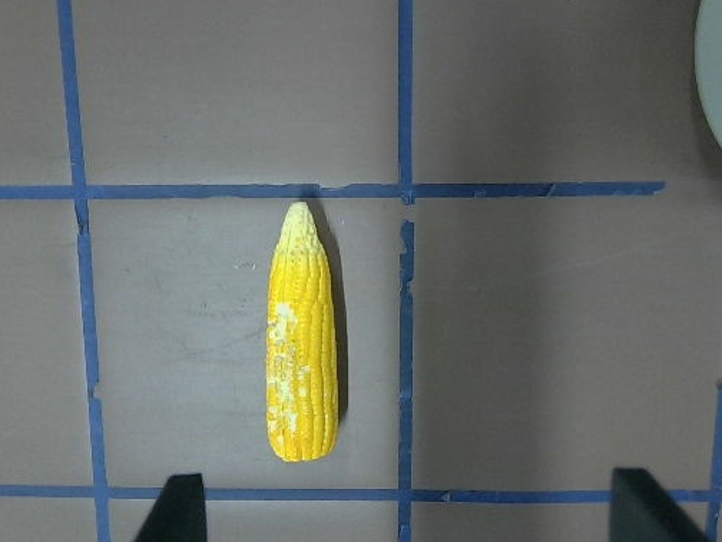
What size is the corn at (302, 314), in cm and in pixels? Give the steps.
Real size ~ 18.2 cm
Opposite edges: (302, 202), (302, 460)
Size in the image = 460 - 202 = 258 px
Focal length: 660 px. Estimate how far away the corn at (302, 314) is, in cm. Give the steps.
Distance = focal length * real size / size in the image = 660 * 18.2 / 258 = 46.6 cm
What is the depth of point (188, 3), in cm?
46.0
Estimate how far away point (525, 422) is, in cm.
50.6
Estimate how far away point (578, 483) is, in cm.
51.3
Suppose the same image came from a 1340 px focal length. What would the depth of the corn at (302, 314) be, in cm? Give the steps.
Distance = focal length * real size / size in the image = 1340 * 18.2 / 258 = 94.5 cm
